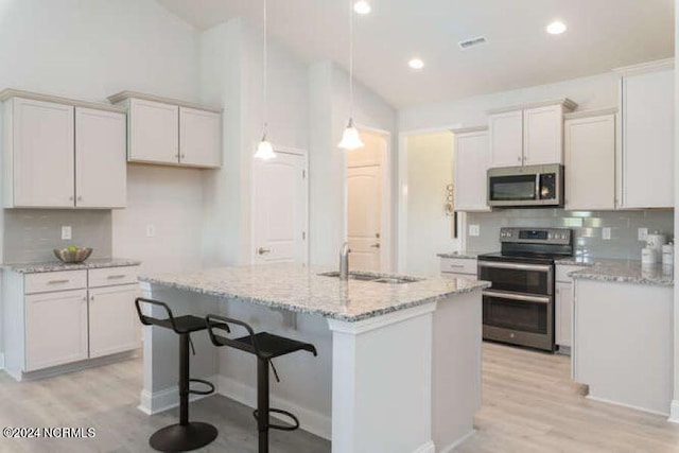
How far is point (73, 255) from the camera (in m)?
4.04
